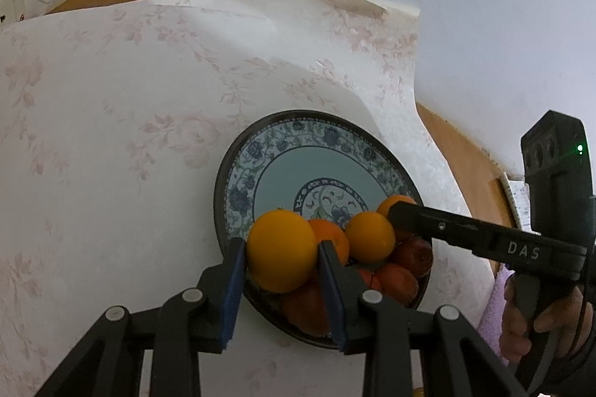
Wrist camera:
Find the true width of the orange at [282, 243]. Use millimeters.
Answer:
32 millimetres
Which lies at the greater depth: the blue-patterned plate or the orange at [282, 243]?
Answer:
The blue-patterned plate, it's more distant.
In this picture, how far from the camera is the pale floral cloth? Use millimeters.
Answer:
Depth: 160 millimetres.
